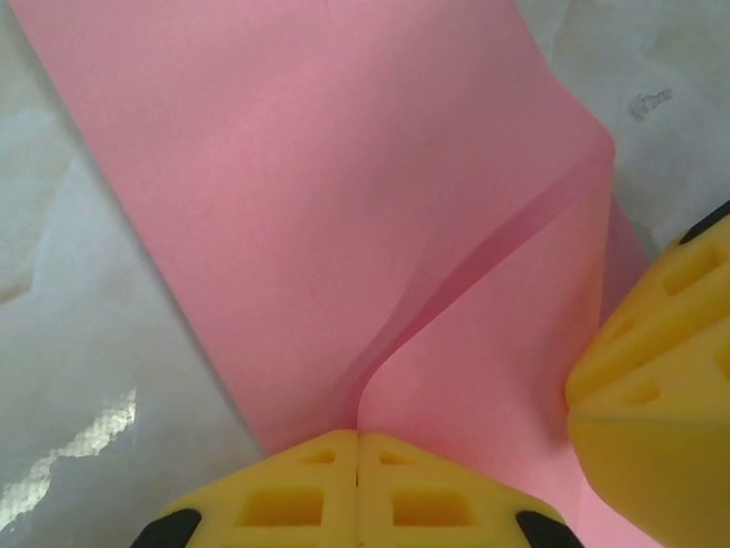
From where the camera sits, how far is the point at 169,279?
0.294ft

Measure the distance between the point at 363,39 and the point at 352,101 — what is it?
0.014 meters

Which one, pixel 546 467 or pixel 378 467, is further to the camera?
pixel 546 467

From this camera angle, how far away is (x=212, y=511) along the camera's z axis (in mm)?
63

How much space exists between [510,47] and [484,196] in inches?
1.40

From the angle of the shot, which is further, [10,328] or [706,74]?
[706,74]

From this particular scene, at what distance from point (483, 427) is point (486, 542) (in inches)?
1.80

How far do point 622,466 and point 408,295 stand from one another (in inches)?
1.82

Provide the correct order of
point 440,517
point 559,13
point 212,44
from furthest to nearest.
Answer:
point 559,13, point 212,44, point 440,517

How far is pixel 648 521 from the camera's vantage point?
0.072m

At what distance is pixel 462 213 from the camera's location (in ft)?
0.348

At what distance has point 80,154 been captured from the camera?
8.8cm

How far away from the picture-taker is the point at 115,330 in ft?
0.286

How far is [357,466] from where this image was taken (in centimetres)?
7.6

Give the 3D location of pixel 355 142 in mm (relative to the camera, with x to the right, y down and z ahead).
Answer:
(-2, -26, 101)

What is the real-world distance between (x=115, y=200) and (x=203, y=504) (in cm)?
5.4

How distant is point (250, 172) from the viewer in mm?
95

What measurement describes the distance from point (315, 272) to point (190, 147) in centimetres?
3.2

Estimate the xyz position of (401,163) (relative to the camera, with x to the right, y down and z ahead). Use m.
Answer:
(0.007, -0.022, 0.103)

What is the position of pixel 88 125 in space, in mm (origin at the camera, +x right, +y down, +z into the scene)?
(-49, -26, 88)

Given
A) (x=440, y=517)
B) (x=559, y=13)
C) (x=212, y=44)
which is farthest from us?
(x=559, y=13)

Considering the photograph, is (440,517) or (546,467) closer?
(440,517)

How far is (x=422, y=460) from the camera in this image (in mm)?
78
